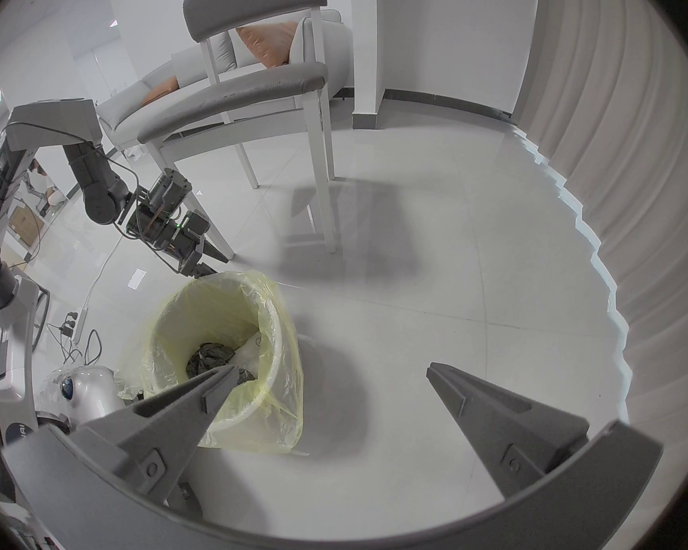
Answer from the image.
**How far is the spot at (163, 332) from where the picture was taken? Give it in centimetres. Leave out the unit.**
25.0

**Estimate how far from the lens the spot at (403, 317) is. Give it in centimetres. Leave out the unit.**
49.2

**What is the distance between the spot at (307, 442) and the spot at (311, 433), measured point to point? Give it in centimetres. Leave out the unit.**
2.0

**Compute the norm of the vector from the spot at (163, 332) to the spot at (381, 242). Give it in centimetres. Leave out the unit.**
57.1

